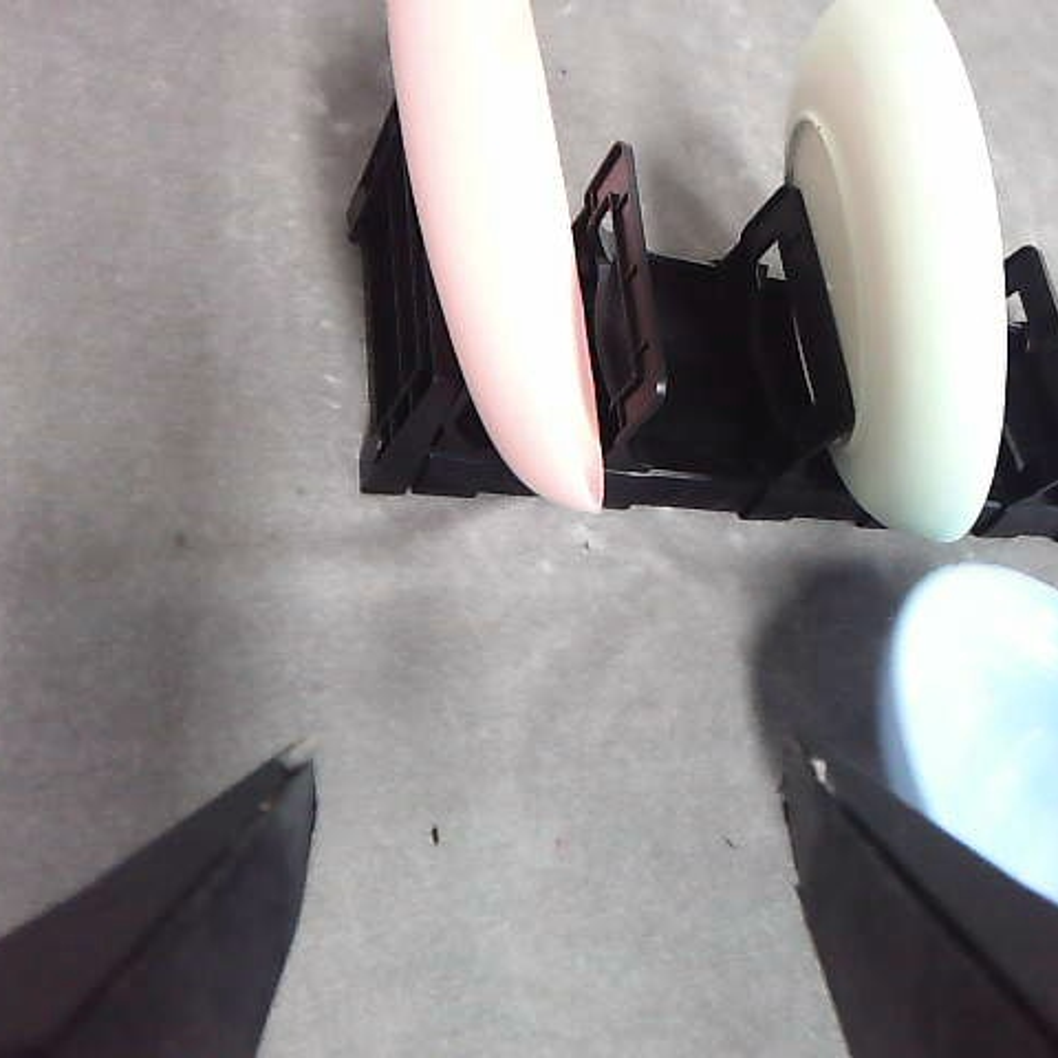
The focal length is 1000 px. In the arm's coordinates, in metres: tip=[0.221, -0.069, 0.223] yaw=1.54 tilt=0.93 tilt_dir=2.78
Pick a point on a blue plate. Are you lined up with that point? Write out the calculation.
Blue plate: at (1054, 772)
Where the gripper would land, going straight down: (274, 953)
Gap right in the image ≈ 0.276 m
Gap up in the image ≈ 0.070 m
Image right, in the arm's axes = (cos(yaw), sin(yaw)) = (cos(1.54), sin(1.54)) = (0.031, 1.000)
Image up, in the arm's axes = (-sin(yaw), cos(yaw)) = (-1.000, 0.031)
Move = gap right × image right + gap up × image up = 0.276 × (0.031, 1.000) + 0.070 × (-1.000, 0.031) = (-0.061, 0.278) m
Target = tip + move = (0.221, -0.069) + (-0.061, 0.278) = (0.160, 0.209) m
Distance to move = √((-0.061)² + 0.278²) = 0.285 m
Lined up (within 0.02 m)? 0.285 ≥ 0.02, so no
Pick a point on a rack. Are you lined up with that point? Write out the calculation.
Rack: at (713, 419)
Where the gripper would land, going straight down: (274, 953)
Gap right in the image ≈ 0.148 m
Gap up in the image ≈ 0.208 m
Image right, in the arm's axes = (cos(yaw), sin(yaw)) = (cos(1.54), sin(1.54)) = (0.031, 1.000)
Image up, in the arm's axes = (-sin(yaw), cos(yaw)) = (-1.000, 0.031)
Move = gap right × image right + gap up × image up = 0.148 × (0.031, 1.000) + 0.208 × (-1.000, 0.031) = (-0.203, 0.154) m
Target = tip + move = (0.221, -0.069) + (-0.203, 0.154) = (0.018, 0.085) m
Distance to move = √((-0.203)² + 0.154²) = 0.255 m
Lined up (within 0.02 m)? 0.255 ≥ 0.02, so no
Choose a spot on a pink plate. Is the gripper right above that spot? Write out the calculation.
Pink plate: at (492, 221)
Where the gripper would land, going straight down: (274, 953)
Gap right in the image ≈ 0.007 m
Gap up in the image ≈ 0.149 m
Image right, in the arm's axes = (cos(yaw), sin(yaw)) = (cos(1.54), sin(1.54)) = (0.031, 1.000)
Image up, in the arm's axes = (-sin(yaw), cos(yaw)) = (-1.000, 0.031)
Move = gap right × image right + gap up × image up = 0.007 × (0.031, 1.000) + 0.149 × (-1.000, 0.031) = (-0.149, 0.012) m
Target = tip + move = (0.221, -0.069) + (-0.149, 0.012) = (0.072, -0.057) m
Distance to move = √((-0.149)² + 0.012²) = 0.149 m
Lined up (within 0.02 m)? 0.149 ≥ 0.02, so no
